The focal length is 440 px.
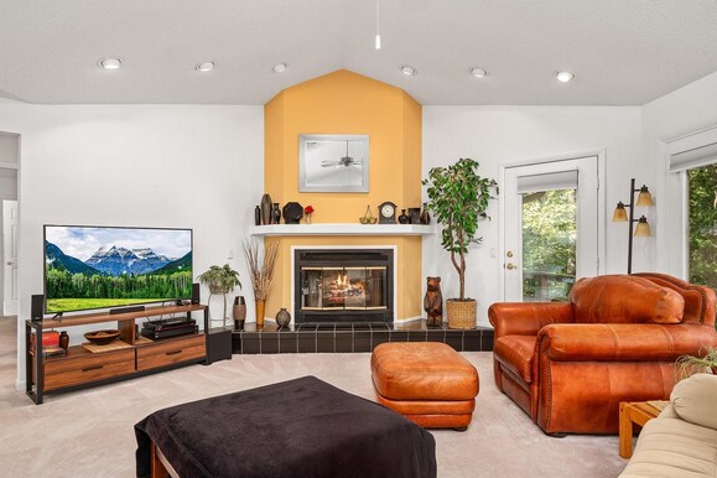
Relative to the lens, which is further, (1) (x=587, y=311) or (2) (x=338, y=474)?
(1) (x=587, y=311)

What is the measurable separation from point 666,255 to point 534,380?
240 centimetres

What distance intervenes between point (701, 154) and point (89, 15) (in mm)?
4781

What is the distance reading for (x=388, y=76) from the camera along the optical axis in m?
4.60

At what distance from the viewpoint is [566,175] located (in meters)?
4.64

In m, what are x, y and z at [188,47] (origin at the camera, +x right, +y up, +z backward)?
(-1.38, 1.55, -3.57)

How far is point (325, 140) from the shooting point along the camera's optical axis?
187 inches

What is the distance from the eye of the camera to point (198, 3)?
122 inches

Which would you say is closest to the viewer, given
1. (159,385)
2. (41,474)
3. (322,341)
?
(41,474)

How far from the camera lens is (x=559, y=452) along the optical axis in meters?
2.28

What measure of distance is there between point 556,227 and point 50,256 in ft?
15.5

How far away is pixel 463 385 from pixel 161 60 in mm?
3427

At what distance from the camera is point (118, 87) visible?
392 centimetres

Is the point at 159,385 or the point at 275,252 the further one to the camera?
the point at 275,252

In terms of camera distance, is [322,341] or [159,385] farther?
[322,341]

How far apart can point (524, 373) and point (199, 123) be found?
3941 millimetres

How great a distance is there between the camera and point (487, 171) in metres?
4.96

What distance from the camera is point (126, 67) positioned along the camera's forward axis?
364 centimetres

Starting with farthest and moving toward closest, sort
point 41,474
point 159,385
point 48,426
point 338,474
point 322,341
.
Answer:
1. point 322,341
2. point 159,385
3. point 48,426
4. point 41,474
5. point 338,474

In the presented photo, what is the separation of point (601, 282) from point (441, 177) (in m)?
2.03

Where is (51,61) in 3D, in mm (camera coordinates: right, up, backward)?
(-2320, 1341, -3312)

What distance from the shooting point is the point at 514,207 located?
4.89 m

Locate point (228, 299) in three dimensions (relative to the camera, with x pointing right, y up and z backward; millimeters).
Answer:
(-1405, -650, -4695)
